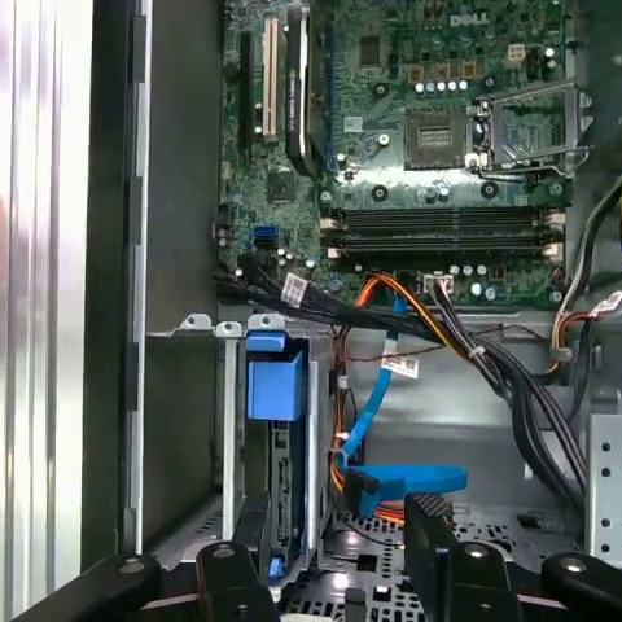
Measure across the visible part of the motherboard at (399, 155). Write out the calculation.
Actual size ≈ 24.1 cm
Endpoints: (222, 155), (565, 155)
Apparent size = 565 - 222 = 343 px
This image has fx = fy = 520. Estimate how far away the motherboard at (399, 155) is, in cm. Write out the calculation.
Depth = focal length * actual size / apparent size = 520 * 24.1 / 343 = 36.5 cm
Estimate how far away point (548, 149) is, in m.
0.333
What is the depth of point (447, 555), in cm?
11.0
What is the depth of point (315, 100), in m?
0.319
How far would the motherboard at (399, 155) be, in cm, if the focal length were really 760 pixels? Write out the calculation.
Depth = focal length * actual size / apparent size = 760 * 24.1 / 343 = 53.4 cm
